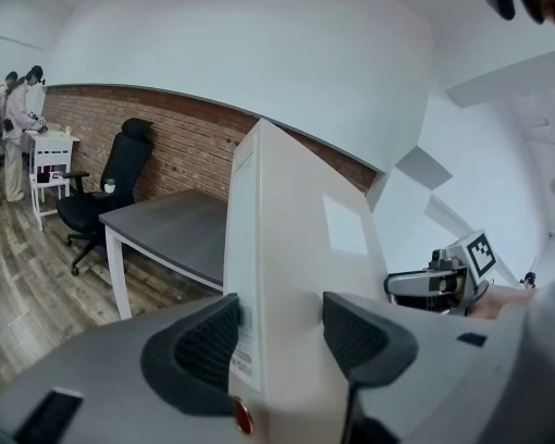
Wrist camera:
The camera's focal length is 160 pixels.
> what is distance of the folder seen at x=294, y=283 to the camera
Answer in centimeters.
I'd say 9.8 cm.
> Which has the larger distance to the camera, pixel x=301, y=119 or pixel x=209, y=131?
Looks like pixel x=209, y=131.
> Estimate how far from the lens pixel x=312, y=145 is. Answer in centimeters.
It's 109.2 cm away.
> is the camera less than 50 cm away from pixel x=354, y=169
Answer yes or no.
no
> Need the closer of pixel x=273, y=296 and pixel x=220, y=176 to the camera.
Pixel x=273, y=296.
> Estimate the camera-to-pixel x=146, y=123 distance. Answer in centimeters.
It's roughly 97.0 cm from the lens.
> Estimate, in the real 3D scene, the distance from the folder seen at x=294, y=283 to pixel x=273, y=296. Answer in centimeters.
Approximately 1.7 cm.
